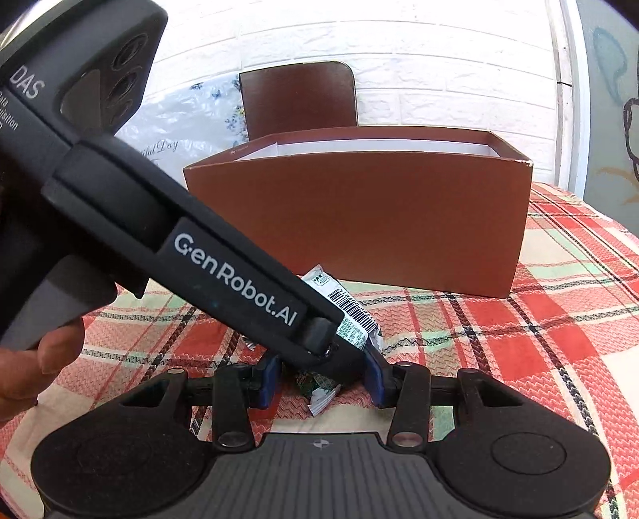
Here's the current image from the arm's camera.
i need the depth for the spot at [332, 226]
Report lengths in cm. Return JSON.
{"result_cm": 18.5}
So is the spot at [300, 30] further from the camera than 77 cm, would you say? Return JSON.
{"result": false}
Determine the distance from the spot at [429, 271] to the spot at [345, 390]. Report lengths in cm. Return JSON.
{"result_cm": 9.3}
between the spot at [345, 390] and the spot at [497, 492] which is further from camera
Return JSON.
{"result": "spot at [345, 390]"}
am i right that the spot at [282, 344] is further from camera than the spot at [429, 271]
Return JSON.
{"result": false}
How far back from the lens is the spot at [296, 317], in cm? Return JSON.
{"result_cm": 9.9}
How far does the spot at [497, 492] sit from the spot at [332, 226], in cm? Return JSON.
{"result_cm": 16.8}
